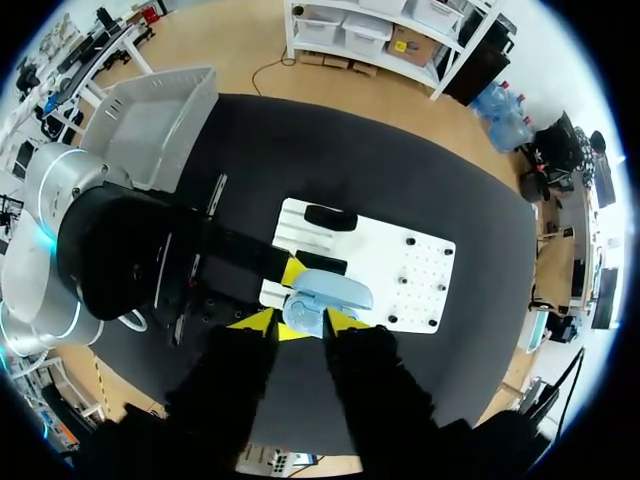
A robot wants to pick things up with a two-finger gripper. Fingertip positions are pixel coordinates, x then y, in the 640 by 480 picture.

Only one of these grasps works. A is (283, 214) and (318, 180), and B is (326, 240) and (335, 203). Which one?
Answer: B

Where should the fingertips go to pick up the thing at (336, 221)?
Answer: [[324, 237], [332, 204]]

